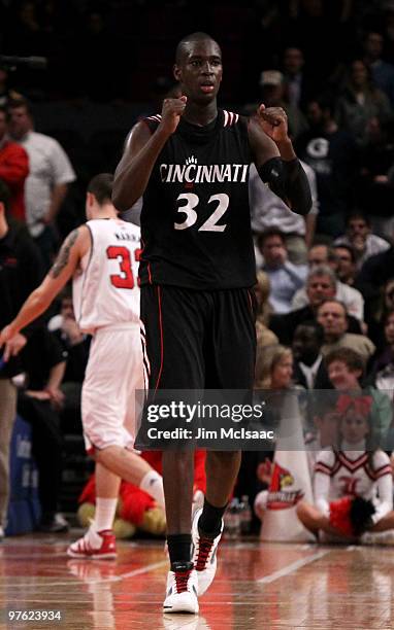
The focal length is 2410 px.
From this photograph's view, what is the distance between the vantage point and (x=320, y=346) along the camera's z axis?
19.2 meters

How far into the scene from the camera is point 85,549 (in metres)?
14.7

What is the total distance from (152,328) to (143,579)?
2.87 meters

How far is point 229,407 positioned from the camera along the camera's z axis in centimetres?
1018

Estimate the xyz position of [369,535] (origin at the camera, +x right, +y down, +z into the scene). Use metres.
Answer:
(1.17, 1.50, 16.35)

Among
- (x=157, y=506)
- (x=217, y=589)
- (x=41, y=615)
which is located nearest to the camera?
(x=41, y=615)

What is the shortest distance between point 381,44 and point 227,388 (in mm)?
18587

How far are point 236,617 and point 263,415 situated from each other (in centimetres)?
468

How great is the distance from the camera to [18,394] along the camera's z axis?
19.0 meters

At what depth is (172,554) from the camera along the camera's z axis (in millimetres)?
9677

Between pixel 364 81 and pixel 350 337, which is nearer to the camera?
pixel 350 337

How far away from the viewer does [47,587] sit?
1154 cm

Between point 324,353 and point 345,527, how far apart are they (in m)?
2.76

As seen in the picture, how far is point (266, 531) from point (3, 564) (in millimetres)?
3722

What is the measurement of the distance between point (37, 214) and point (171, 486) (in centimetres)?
1539

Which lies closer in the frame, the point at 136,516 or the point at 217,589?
the point at 217,589

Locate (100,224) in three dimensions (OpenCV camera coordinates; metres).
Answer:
(-0.59, -0.55, 14.79)

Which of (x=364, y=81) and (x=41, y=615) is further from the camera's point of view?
(x=364, y=81)

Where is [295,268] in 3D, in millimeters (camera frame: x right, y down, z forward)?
(932, -444, 22835)

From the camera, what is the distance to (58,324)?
21.1 meters

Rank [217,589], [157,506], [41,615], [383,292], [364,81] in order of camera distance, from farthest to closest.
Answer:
[364,81], [383,292], [157,506], [217,589], [41,615]

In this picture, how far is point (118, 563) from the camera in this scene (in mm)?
14131

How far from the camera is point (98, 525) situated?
14.7 metres
